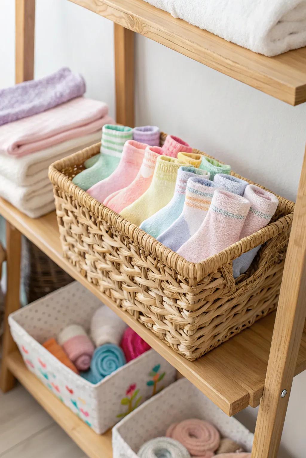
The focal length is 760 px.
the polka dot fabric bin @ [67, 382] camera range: 131 centimeters
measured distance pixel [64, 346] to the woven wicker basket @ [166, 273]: 56 centimeters
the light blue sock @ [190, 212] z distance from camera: 96 centimeters
